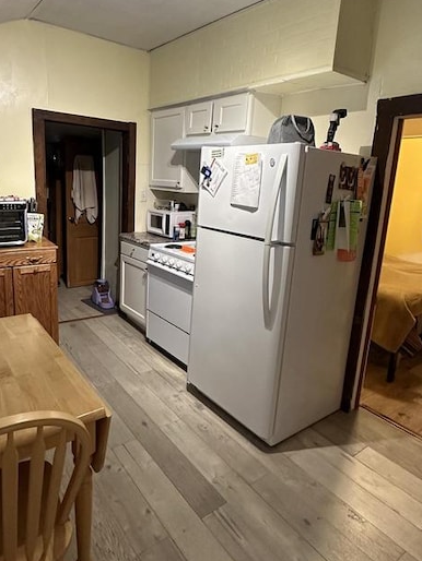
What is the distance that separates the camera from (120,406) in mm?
2434

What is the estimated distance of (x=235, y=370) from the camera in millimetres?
2273

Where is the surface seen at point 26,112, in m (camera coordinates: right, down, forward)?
(-1.57, -1.43, 2.90)

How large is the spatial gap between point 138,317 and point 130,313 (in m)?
0.16

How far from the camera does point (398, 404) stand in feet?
9.16

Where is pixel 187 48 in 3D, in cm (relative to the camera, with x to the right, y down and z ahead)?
(-21, -200, 299)

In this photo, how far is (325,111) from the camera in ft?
8.09

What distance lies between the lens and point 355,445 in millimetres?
2309

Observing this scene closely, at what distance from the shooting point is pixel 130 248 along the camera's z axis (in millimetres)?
3426

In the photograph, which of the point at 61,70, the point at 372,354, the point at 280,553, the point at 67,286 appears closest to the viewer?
the point at 280,553

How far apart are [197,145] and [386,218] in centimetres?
147

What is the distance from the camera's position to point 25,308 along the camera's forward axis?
282cm

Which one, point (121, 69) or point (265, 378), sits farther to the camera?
point (121, 69)

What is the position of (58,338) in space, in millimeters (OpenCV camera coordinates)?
(-1311, 482, 3096)

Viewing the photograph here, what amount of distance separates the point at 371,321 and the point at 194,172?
1.95 m

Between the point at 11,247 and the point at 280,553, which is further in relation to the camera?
the point at 11,247

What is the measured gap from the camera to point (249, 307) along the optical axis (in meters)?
2.12

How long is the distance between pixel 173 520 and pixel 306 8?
279 centimetres

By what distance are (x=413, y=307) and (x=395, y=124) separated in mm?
1489

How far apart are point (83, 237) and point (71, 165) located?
935 millimetres

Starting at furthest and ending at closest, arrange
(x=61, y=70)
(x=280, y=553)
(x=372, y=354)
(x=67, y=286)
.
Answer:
(x=67, y=286), (x=372, y=354), (x=61, y=70), (x=280, y=553)

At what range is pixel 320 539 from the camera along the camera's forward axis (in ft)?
5.63

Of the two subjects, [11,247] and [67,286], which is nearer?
[11,247]
